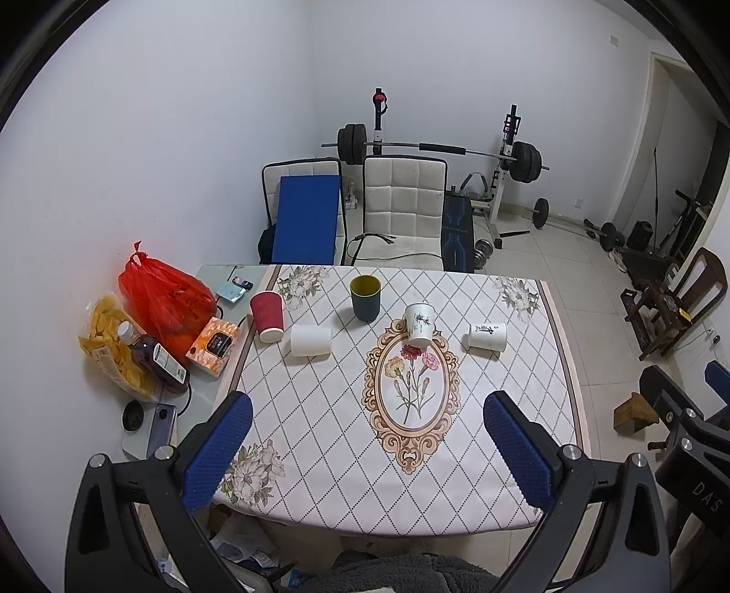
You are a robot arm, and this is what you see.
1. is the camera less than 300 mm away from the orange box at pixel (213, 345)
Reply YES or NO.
NO.
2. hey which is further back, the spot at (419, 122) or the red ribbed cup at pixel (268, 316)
The spot at (419, 122).
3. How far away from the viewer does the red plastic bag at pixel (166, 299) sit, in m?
Approximately 0.602 m.
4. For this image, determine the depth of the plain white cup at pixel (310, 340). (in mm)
Approximately 657 mm.
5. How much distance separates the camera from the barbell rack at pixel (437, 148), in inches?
Approximately 73.6 in.
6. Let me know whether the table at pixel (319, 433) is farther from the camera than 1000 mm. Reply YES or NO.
NO.
